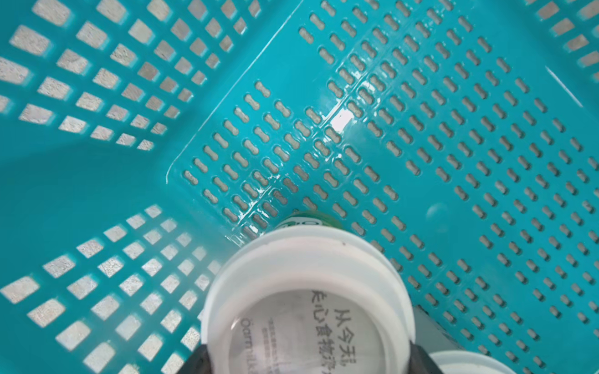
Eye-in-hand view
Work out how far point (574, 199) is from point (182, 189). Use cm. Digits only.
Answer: 23.0
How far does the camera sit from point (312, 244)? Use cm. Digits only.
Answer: 8.8
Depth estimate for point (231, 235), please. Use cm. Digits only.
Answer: 18.4
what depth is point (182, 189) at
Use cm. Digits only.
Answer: 18.1
